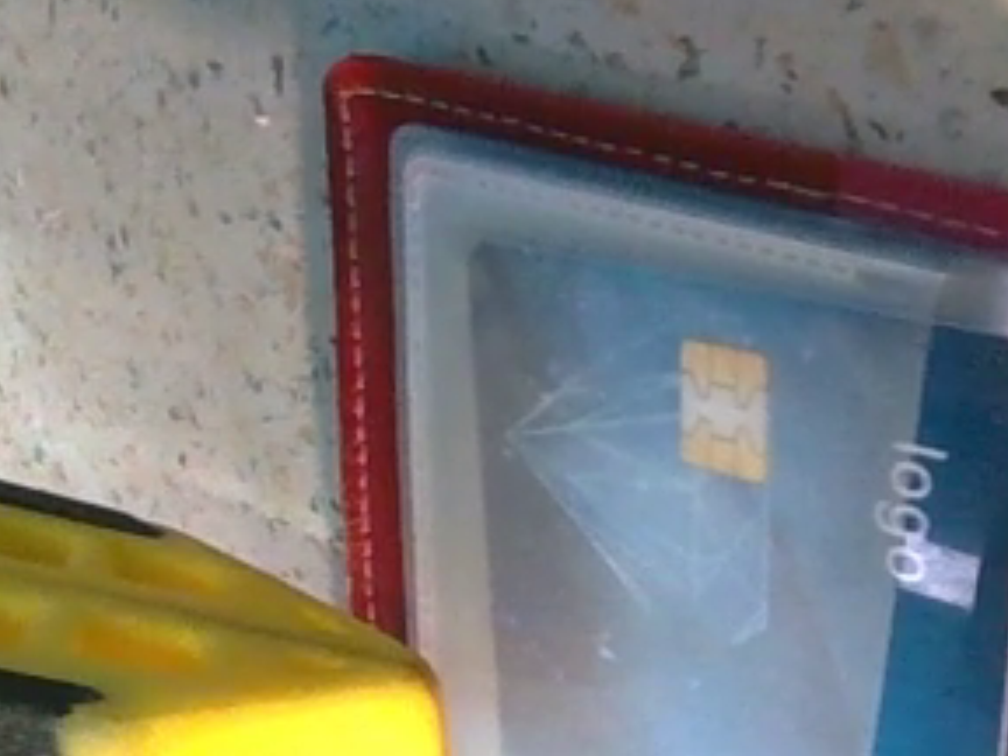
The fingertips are 4 centimeters off the floor.
